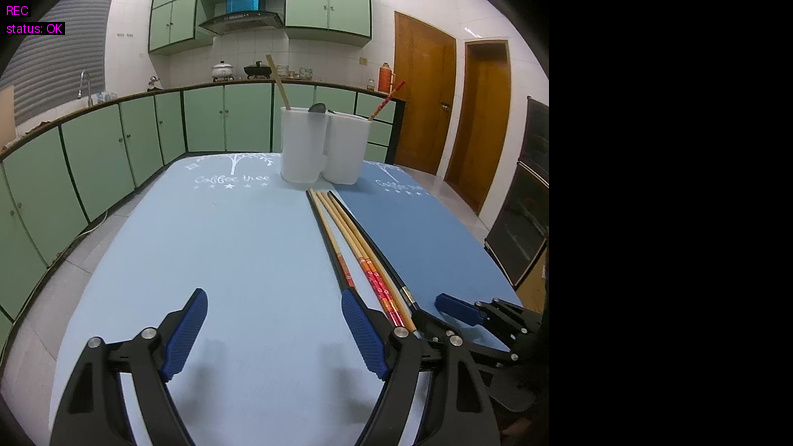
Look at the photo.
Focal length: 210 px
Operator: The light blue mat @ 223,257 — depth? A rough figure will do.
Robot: 8 inches
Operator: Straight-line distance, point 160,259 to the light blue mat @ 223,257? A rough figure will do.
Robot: 3 inches
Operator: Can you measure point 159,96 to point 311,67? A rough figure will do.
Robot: 62 inches
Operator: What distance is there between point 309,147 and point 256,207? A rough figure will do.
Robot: 5 inches
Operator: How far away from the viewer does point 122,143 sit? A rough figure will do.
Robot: 43 inches
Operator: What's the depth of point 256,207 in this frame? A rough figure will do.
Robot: 11 inches
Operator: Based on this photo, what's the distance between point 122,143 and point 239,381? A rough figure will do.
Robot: 64 inches
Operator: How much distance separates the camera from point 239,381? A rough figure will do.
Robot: 4 inches
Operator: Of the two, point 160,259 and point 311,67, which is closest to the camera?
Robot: Point 160,259
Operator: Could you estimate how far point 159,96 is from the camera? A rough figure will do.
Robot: 53 inches
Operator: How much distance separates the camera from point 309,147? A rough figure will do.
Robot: 12 inches
